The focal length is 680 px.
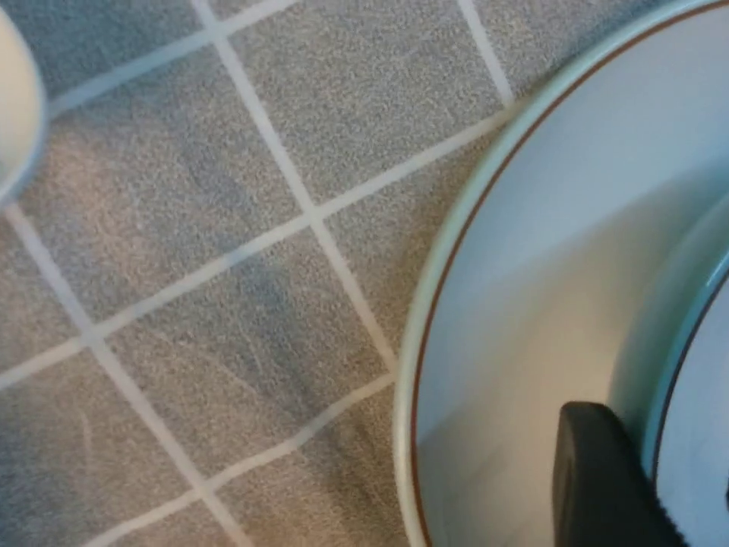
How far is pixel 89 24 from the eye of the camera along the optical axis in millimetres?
118

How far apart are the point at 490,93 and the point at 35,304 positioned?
0.093 metres

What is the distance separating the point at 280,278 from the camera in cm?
13.3

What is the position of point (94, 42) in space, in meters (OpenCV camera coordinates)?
(-0.045, -0.038, 0.119)

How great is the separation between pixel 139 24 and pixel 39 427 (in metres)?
0.073

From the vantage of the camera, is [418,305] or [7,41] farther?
[418,305]

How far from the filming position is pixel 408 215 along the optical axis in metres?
0.137

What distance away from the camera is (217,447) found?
0.136 m

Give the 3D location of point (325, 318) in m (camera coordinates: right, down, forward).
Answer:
(-0.008, 0.009, 0.136)

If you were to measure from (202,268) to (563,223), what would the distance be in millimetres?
68

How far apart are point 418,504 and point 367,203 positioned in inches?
2.32

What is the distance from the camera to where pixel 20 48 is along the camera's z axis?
0.108m

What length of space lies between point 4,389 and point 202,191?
49mm

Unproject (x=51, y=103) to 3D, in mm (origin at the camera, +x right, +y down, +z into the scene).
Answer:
(-52, -28, 119)

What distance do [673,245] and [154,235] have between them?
0.099m

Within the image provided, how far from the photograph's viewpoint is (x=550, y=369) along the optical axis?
13.5cm

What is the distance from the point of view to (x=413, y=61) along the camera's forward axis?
0.433 ft

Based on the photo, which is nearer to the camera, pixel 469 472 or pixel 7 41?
pixel 7 41

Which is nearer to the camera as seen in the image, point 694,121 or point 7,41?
point 7,41

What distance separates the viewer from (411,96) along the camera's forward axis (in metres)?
0.133

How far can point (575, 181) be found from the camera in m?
0.127
